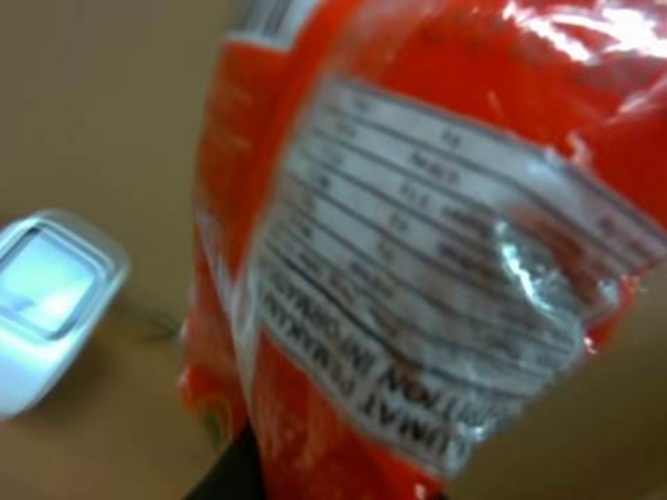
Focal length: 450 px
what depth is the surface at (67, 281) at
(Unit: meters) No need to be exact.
That's 0.34 meters.
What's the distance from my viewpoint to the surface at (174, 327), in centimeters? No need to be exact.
The camera is 49 centimeters from the surface at (174, 327).
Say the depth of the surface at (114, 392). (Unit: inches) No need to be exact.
Maybe 16 inches.
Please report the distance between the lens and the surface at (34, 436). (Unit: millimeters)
Maybe 323 millimeters.
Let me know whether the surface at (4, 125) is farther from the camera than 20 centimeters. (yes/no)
yes
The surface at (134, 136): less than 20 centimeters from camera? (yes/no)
no
